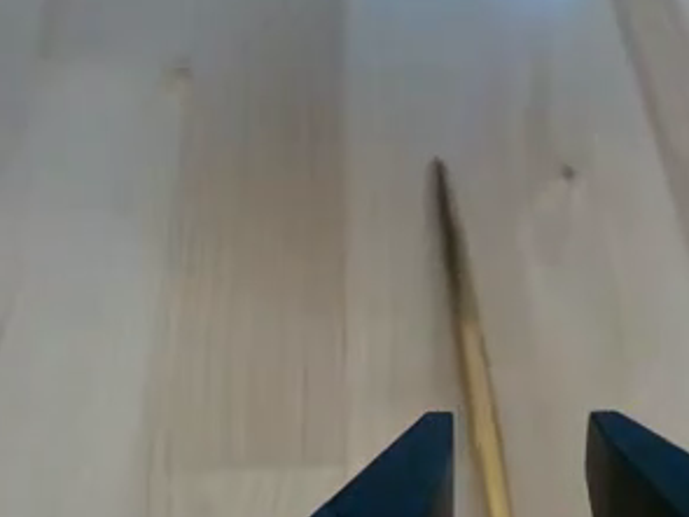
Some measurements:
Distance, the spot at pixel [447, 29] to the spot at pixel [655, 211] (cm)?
Roughly 9.5 centimetres in a straight line.
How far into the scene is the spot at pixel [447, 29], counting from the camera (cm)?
Estimated at 25.0 centimetres.
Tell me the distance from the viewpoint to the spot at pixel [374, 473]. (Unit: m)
It's about 0.081 metres away.
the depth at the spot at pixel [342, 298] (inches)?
I'd estimate 7.3 inches.
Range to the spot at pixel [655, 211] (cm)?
19.9 centimetres, roughly.
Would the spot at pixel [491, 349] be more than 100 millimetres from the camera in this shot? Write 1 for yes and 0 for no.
1
